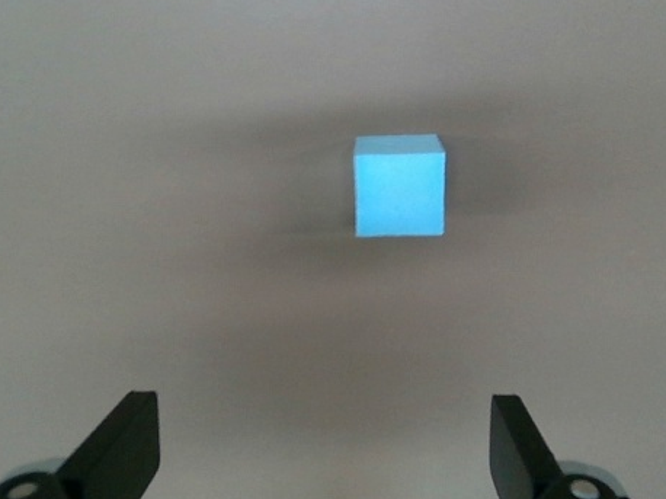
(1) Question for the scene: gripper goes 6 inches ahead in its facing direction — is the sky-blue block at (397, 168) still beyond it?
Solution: Yes
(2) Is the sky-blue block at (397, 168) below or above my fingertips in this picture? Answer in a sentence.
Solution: In the picture, the sky-blue block at (397, 168) is above the fingertips.
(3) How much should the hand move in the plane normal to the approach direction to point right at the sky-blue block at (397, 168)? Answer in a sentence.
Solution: In the tool frame, pointing the fingers straight at the sky-blue block at (397, 168) calls for a shift of 1.4 inches right and 2.3 inches up.
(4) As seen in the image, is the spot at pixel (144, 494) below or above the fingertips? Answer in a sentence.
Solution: The spot at pixel (144, 494) appears below the fingertips in the image.
